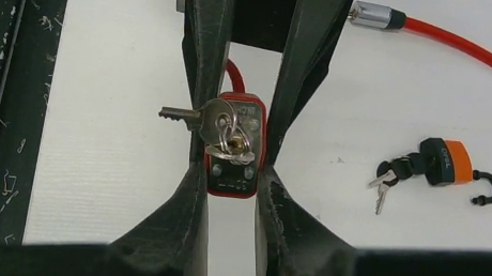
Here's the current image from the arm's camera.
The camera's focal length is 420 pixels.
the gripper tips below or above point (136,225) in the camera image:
Above.
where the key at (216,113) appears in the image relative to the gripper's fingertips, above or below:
Above.
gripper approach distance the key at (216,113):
0.6 cm.
